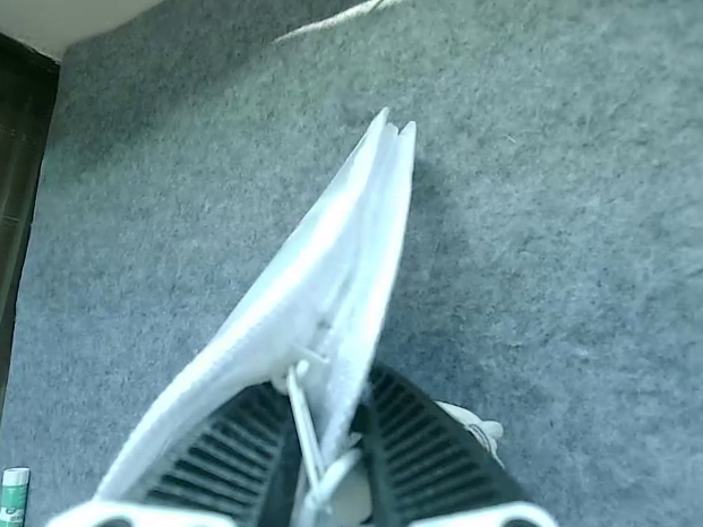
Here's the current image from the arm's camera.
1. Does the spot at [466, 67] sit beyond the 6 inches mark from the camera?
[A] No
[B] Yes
B
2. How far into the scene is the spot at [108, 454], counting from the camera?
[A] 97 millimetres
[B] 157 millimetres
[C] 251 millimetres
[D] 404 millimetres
D
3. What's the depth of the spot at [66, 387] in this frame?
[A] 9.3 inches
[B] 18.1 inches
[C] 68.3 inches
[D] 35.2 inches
B
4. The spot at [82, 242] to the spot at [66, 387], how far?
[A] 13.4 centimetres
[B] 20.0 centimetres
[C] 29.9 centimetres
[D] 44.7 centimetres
A
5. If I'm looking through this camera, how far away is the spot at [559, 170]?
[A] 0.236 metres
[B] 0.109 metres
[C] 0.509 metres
A
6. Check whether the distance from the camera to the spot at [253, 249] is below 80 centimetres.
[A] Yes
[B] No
A
